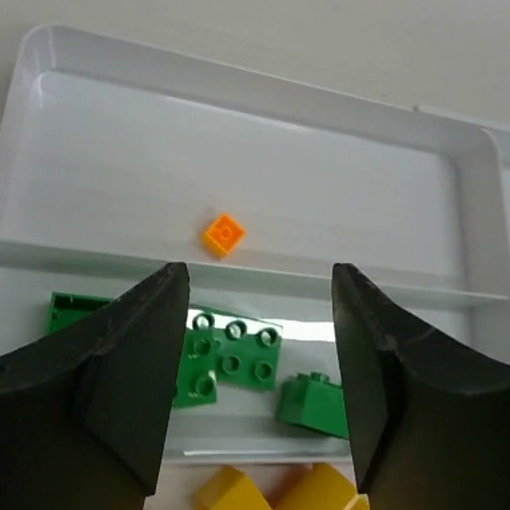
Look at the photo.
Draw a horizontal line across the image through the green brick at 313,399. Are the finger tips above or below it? Above.
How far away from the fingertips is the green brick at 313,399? 101 millimetres.
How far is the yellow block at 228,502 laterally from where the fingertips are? 17 millimetres left.
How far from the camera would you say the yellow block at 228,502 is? 202 millimetres.
